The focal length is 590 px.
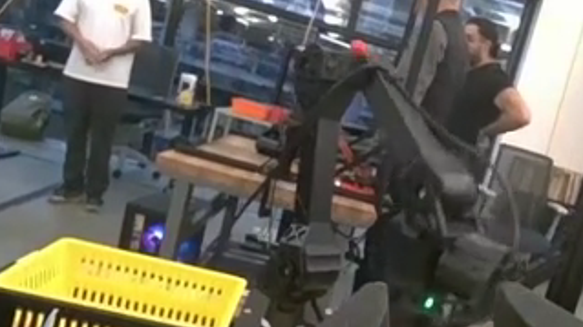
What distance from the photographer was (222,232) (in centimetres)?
294.4

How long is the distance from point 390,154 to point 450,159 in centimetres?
7.0

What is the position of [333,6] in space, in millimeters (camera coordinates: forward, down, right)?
(4314, -1116, 316)

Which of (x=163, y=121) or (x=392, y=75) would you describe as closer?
(x=392, y=75)

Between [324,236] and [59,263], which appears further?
[324,236]

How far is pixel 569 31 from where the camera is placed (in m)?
4.027

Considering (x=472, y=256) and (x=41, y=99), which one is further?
(x=41, y=99)

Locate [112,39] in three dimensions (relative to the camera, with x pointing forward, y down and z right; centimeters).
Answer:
(363.0, -69.8, -99.1)

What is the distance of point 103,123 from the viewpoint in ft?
12.545

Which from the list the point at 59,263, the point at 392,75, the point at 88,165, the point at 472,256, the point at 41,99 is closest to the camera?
the point at 59,263

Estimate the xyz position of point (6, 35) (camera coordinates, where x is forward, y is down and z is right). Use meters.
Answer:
(4.063, -0.782, -1.733)

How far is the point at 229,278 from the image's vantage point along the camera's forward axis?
50.6 cm

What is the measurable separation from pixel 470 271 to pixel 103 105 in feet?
11.432

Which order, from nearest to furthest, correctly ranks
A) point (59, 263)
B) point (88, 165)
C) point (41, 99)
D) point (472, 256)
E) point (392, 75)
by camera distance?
point (59, 263) < point (472, 256) < point (392, 75) < point (88, 165) < point (41, 99)

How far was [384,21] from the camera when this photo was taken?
14.070 ft

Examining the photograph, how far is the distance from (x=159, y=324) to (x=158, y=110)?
3646 millimetres

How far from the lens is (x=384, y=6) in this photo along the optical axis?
4.282 meters

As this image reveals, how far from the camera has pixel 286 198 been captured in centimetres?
197.5

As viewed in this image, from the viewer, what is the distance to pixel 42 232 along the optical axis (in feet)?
11.364

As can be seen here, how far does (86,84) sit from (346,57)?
326.0 cm

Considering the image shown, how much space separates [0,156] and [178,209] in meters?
2.953

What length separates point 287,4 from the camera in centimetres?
433.3

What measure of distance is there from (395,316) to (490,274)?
0.124 meters
